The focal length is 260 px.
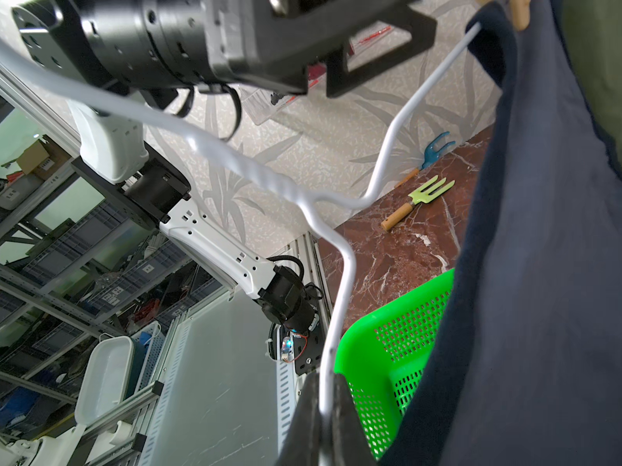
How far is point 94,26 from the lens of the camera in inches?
6.52

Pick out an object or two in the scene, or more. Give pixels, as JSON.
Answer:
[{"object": "white wire hanger", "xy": [347, 281]}]

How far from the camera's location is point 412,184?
681 mm

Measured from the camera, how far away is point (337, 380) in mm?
85

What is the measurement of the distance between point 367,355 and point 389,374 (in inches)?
2.04

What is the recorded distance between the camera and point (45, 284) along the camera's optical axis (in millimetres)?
2116

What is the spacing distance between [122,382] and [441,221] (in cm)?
110.0

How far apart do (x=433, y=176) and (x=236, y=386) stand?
649 millimetres

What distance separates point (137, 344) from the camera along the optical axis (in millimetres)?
1009

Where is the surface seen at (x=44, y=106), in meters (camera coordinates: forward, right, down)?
(0.575, -0.551, -0.245)

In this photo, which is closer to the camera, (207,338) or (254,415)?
(254,415)

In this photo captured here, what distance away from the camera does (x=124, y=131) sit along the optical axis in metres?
0.295

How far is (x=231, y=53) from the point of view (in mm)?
104

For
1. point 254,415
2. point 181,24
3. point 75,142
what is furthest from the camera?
point 75,142

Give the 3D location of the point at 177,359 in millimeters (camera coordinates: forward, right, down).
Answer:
(776, -382, 342)

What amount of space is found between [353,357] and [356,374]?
0.81 inches

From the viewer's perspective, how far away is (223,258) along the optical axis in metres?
0.440

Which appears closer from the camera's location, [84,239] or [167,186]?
[167,186]
